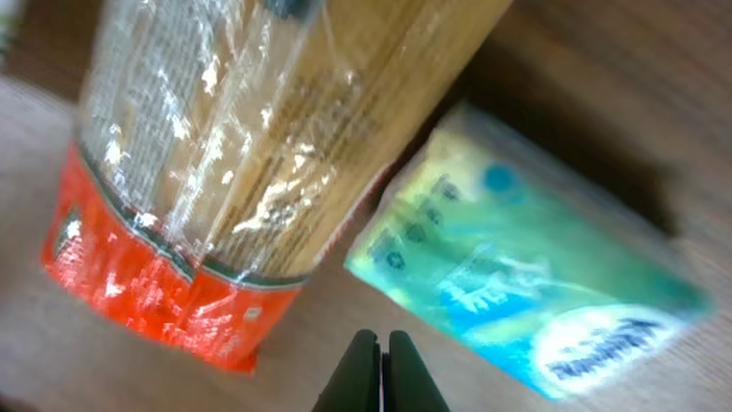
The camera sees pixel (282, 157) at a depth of 4 inches.
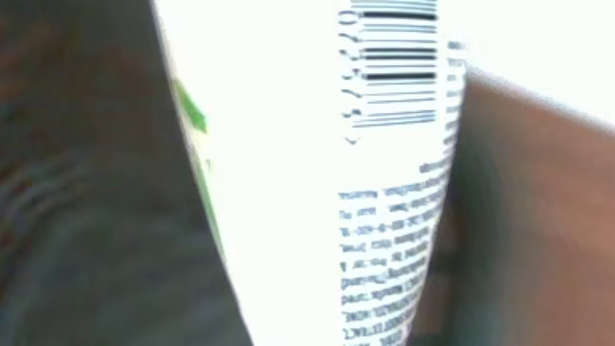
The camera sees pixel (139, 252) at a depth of 16 inches.
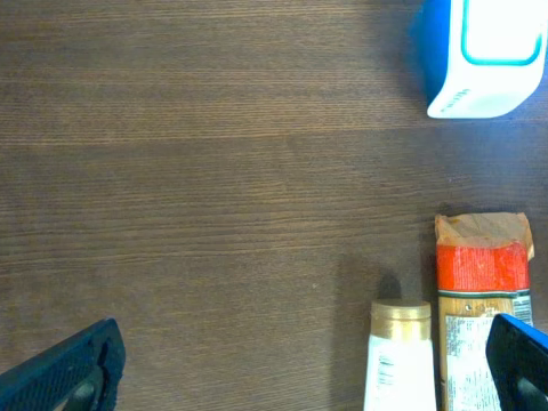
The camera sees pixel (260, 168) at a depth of 13 inches.
